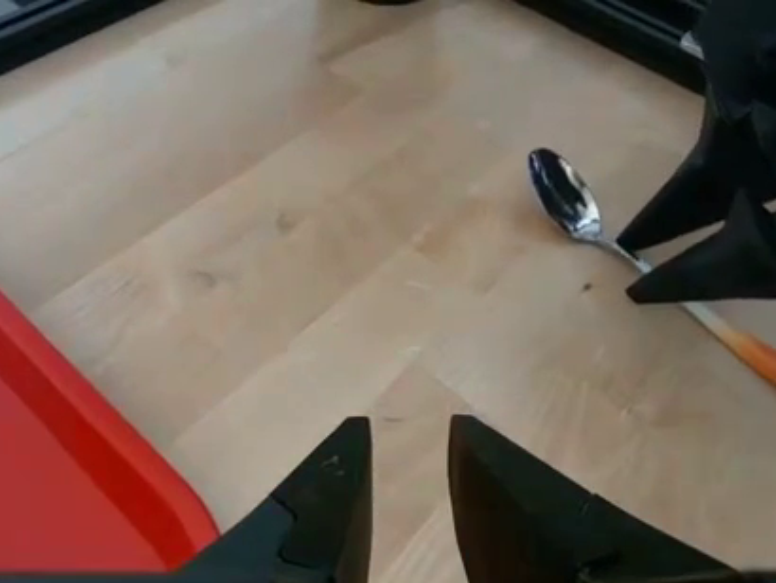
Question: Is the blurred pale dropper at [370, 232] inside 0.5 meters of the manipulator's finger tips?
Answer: Not in this picture.

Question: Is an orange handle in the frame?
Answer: Yep.

